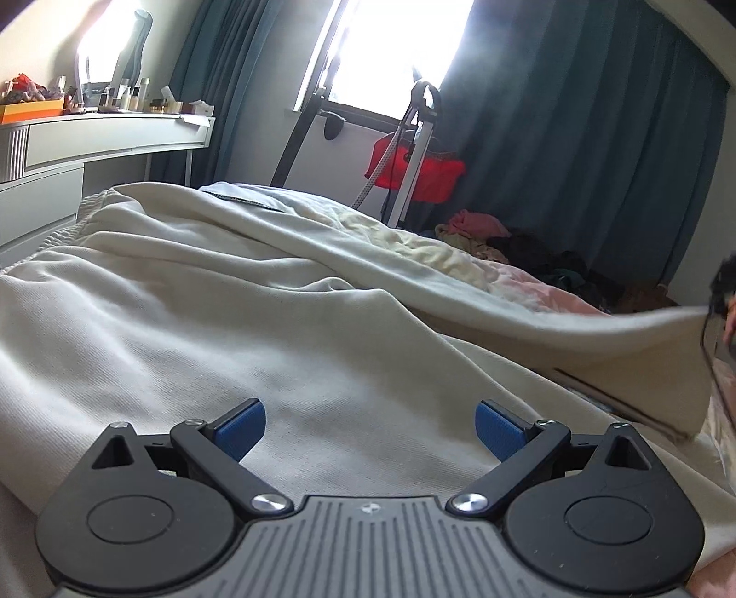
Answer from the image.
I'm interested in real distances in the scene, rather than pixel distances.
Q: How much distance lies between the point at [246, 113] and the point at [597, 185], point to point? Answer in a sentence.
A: I'd say 1.82 meters.
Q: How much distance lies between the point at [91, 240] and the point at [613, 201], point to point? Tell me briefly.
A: Roughly 1.89 meters in a straight line.
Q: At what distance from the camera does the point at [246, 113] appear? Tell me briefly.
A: About 1.50 meters.
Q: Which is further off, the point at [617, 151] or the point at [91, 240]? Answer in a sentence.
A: That's the point at [617, 151].
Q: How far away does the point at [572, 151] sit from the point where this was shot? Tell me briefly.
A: Maybe 1.26 meters.
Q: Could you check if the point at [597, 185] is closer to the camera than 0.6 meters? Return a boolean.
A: false
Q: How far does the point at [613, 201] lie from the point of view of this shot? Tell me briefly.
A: Roughly 1.34 meters from the viewpoint.
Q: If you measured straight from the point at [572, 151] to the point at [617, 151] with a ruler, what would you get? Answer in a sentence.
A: The distance is about 0.30 meters.
